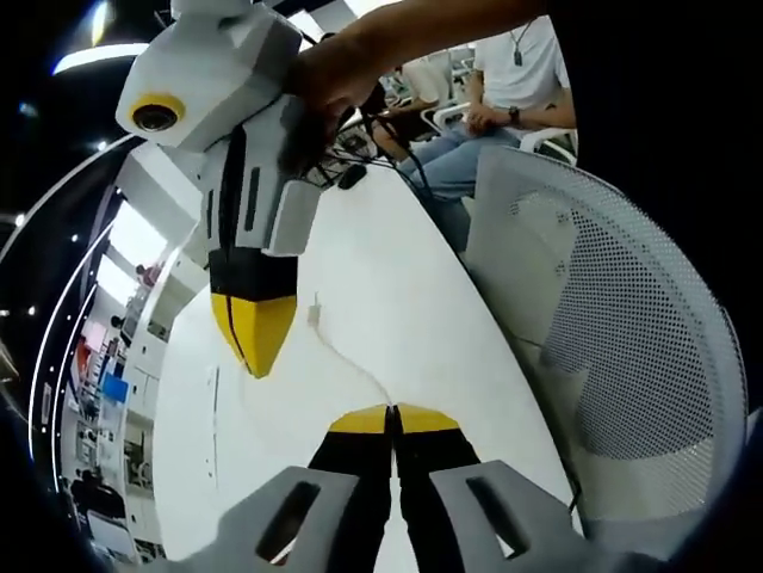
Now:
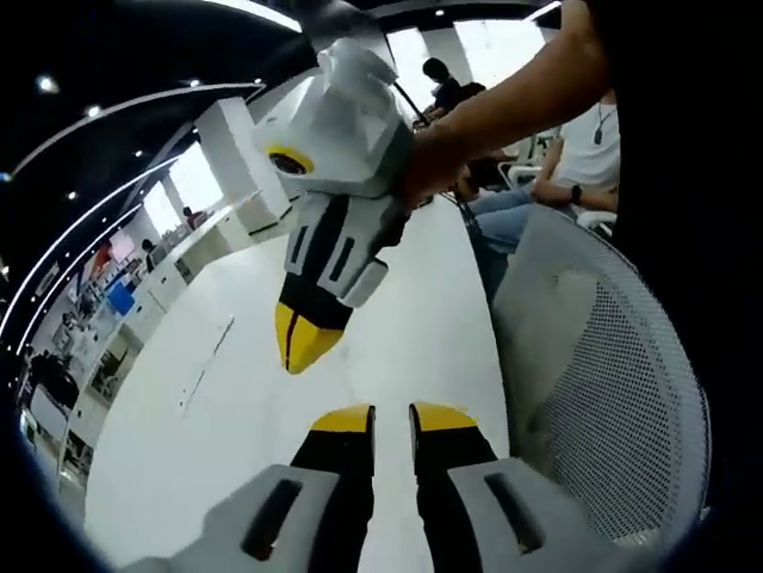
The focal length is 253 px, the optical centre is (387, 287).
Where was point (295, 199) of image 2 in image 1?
hidden
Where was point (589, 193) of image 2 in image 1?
[527, 113]
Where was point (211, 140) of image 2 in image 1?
[136, 193]
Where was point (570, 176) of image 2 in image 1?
[501, 103]
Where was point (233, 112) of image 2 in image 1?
[147, 158]
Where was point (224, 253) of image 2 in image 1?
[190, 297]
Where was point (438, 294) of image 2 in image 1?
[406, 268]
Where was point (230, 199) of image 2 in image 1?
[175, 243]
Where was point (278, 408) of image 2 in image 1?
[296, 444]
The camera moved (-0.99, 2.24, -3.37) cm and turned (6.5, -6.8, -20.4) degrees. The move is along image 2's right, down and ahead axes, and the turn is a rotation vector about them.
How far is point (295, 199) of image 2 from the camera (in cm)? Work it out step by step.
Match in image 1: hidden, so can't triangulate
Depth by eye: about 469.8 cm
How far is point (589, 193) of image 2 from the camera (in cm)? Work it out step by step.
Match in image 1: (527, 113)
Lens distortion: too large to triangulate
Depth by eye: about 61.5 cm
